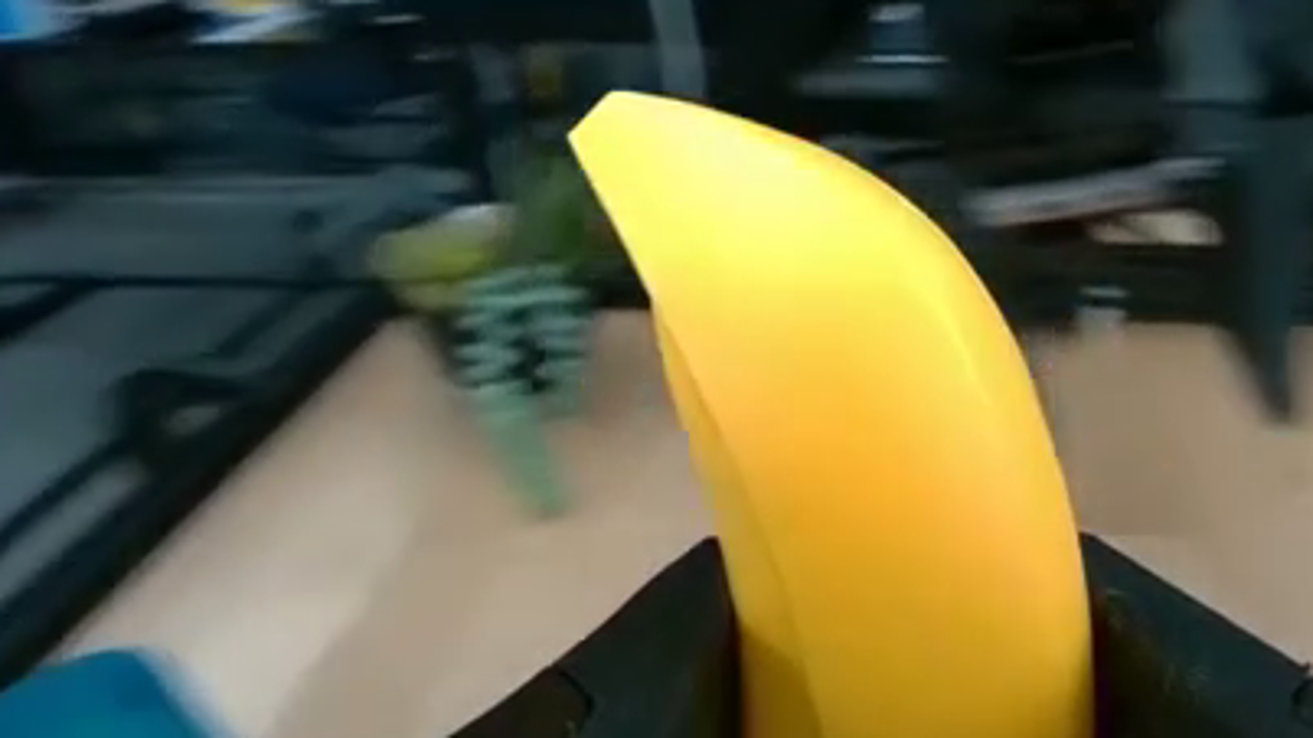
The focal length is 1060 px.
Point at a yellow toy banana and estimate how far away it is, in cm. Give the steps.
Pixel: (841, 354)
Edges: (726, 552), (1064, 493)
Size in the image = sqrt((1064 - 726)^2 + (552 - 493)^2) = 343 px
Real size ≈ 2.7 cm
Depth = focal length * real size / size in the image = 1060 * 2.7 / 343 = 8.3 cm
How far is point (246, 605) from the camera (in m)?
0.41
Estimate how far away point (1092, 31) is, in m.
0.28
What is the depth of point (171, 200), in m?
3.25
